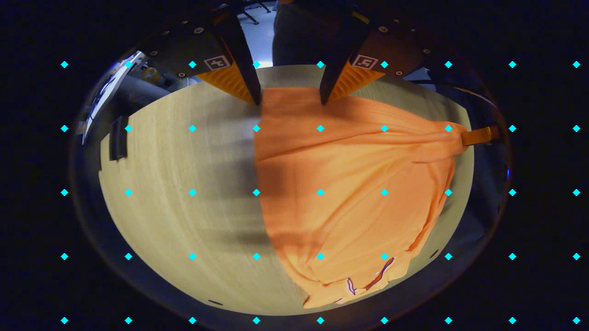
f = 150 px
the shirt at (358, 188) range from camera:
15.0 centimeters
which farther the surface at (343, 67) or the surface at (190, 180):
the surface at (190, 180)
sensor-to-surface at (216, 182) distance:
13.9 centimeters
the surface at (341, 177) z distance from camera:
14.7 centimeters
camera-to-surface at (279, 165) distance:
14.1 centimeters
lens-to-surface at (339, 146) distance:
14.2 centimeters
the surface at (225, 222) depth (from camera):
14.6 centimeters
